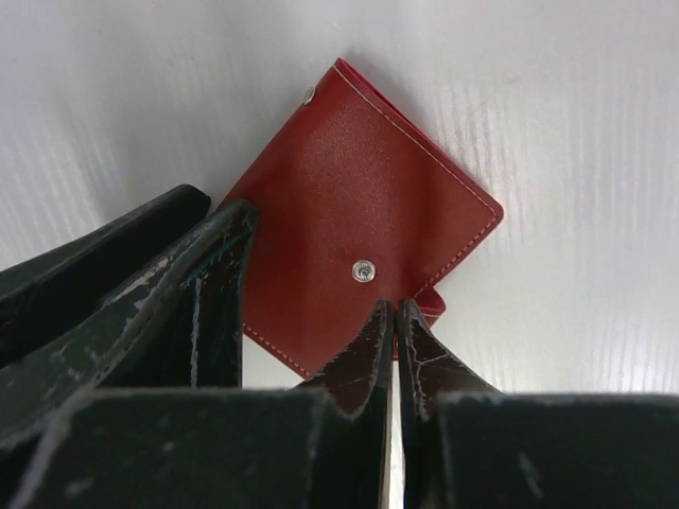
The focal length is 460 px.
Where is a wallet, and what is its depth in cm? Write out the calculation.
Location: (375, 211)
Edges: (257, 342), (429, 140)
Apparent span = √((429 - 257)² + (342 - 140)²) = 265 px
True span ≈ 10.5 cm
Depth = focal length × true span / apparent span = 460 × 10.5 / 265 = 18.2 cm
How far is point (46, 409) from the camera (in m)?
0.087
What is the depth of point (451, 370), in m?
0.087
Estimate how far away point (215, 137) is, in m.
0.169
